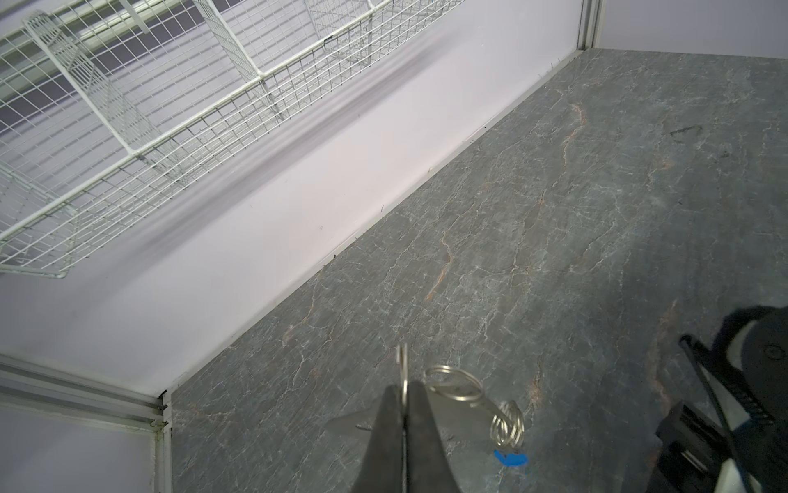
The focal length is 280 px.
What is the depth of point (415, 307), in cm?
40.4
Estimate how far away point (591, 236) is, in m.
0.384
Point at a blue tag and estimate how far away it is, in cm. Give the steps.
Position in the image: (510, 459)
Edges: (496, 457), (527, 461)
Span in pixels = sqrt((527 - 496)^2 + (461 - 457)^2) = 31 px
Physical span: about 2.8 cm
Depth = focal length * physical span / span in pixels = 280 * 2.8 / 31 = 25.3 cm
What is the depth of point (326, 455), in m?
0.327
